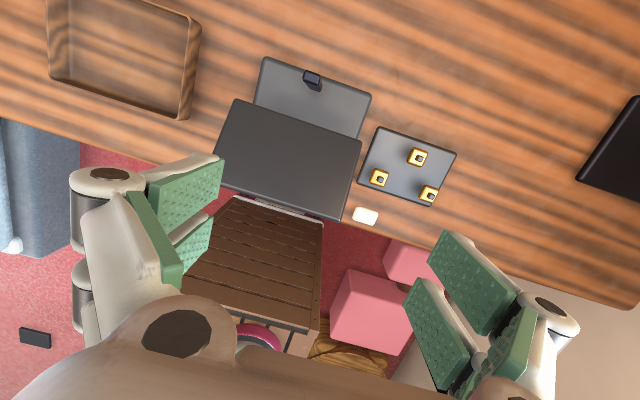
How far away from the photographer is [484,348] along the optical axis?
126.1 cm

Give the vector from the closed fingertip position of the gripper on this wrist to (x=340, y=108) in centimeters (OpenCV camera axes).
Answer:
(3.8, -19.7, 35.5)

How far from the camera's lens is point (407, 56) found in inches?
18.55

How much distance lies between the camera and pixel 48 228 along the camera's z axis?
1306mm

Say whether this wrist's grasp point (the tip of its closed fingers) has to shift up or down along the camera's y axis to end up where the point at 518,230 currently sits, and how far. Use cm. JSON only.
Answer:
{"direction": "down", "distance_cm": 5.1}

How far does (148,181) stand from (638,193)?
85.8cm

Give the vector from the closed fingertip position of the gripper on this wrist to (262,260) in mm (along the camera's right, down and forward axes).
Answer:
(-210, 199, 782)

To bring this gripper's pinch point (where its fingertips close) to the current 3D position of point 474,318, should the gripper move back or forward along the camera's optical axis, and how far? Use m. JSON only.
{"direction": "back", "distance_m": 0.036}

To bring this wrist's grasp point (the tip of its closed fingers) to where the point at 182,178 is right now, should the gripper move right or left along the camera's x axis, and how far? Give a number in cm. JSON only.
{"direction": "left", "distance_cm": 4.7}

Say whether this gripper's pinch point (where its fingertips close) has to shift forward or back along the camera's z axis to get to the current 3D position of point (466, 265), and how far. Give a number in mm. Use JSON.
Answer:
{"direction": "back", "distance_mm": 25}

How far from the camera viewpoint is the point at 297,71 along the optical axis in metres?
0.463

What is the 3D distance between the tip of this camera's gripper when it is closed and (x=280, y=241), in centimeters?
96.5

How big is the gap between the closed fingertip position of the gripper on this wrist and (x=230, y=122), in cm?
28.8

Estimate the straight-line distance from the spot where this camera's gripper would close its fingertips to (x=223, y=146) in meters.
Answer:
0.272

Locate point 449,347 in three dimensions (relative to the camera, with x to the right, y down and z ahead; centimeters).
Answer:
(5.1, 5.8, 9.9)

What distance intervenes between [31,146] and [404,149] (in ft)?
5.205

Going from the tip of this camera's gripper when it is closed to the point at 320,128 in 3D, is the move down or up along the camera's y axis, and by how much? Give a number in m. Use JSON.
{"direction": "up", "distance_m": 0.125}

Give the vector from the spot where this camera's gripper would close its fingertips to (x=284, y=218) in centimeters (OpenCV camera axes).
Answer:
(-18.2, 7.4, 114.7)

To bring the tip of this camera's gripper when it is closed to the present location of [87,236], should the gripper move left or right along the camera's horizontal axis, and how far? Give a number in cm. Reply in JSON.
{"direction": "left", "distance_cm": 5.4}

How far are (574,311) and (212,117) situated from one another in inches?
54.71
